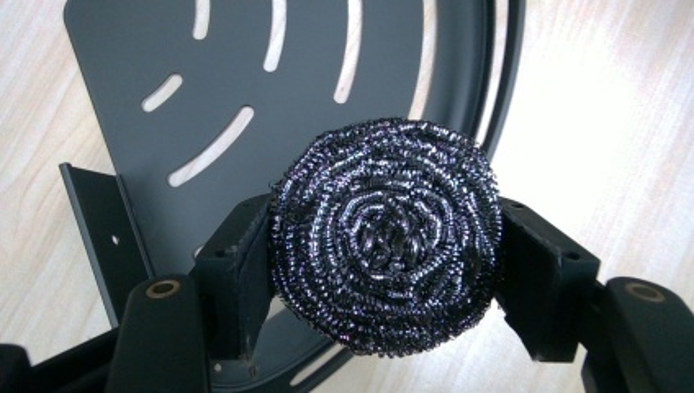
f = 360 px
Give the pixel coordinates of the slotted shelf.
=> column 328, row 56
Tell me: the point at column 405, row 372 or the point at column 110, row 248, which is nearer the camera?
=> Pretty sure it's the point at column 110, row 248.
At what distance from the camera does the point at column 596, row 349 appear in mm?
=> 65 mm from the camera.
